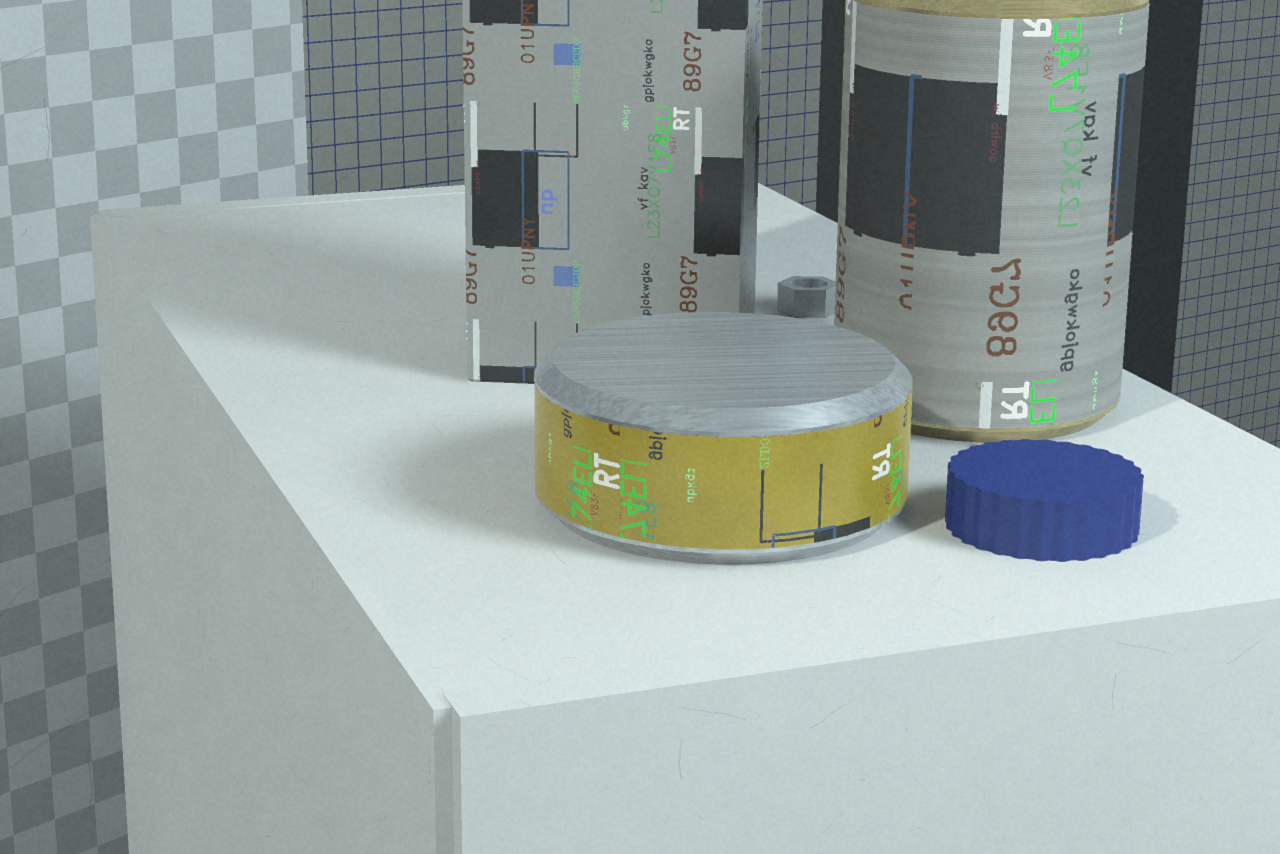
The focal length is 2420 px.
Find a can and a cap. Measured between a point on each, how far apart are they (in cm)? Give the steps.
Can: pixel (722, 436), depth ≈ 50.4 cm
Cap: pixel (1043, 500), depth ≈ 51.7 cm
Difference across the image ≈ 7.0 cm
Depth difference = 51.7 - 50.4 = 1.3 cm
Distance = √(difference across the image² + depth difference²) = √(7.0² + 1.3²) = 7.1 cm
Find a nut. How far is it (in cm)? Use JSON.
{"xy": [806, 297], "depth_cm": 70.6}
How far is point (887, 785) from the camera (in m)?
0.479
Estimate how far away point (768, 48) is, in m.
3.456
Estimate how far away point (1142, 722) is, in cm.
49.7
